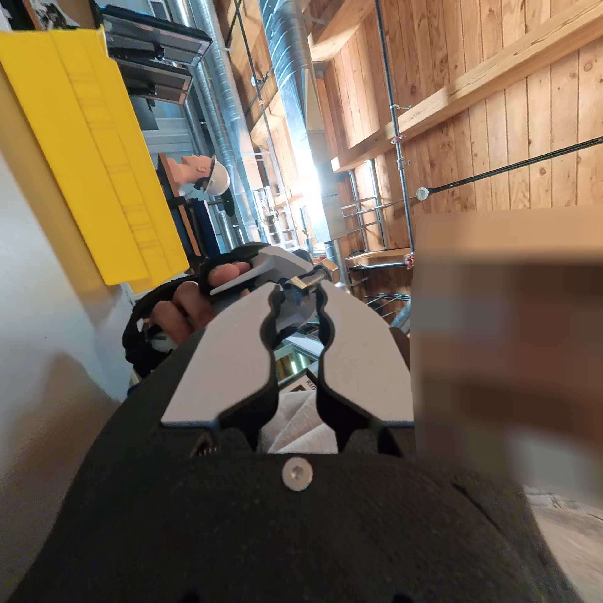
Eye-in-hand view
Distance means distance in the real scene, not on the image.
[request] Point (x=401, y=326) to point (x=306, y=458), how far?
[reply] Roughly 354.3 cm.
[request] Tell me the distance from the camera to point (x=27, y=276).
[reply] The camera is 13.8 cm from point (x=27, y=276).
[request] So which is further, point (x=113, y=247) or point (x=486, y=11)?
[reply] Point (x=486, y=11), it's more distant.
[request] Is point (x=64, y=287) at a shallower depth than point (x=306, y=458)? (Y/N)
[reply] N
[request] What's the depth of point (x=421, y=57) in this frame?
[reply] Looks like 228.6 cm.
